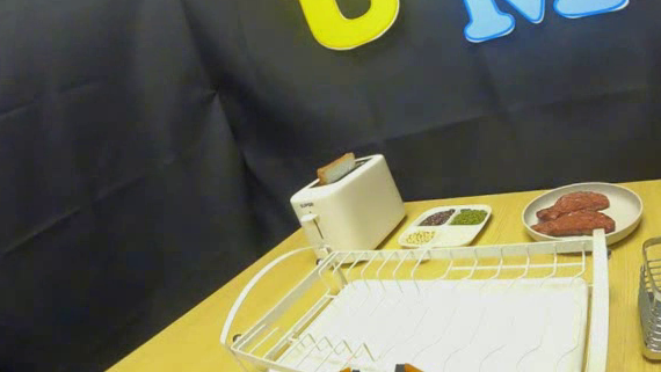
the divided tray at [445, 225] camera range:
26.4 inches
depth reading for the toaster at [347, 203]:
26.1 inches
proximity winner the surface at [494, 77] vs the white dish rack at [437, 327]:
the white dish rack at [437, 327]
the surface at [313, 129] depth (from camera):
40.4 inches
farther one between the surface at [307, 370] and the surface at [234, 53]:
the surface at [234, 53]
